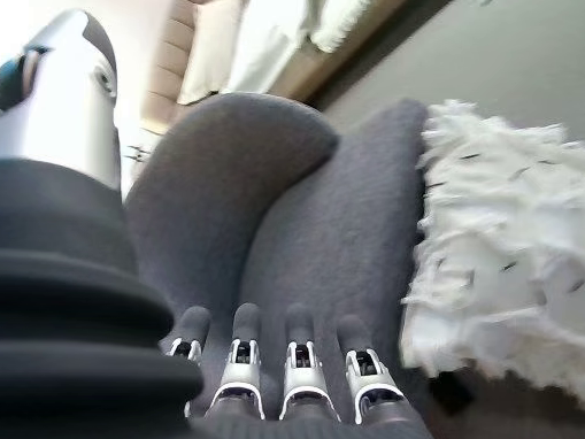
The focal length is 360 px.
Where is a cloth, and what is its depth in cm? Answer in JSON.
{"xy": [532, 286], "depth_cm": 44.4}
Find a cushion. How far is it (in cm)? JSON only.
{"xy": [218, 16], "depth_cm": 220.1}
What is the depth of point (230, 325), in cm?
99.3
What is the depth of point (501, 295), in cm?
45.2
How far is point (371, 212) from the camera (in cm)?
61.0
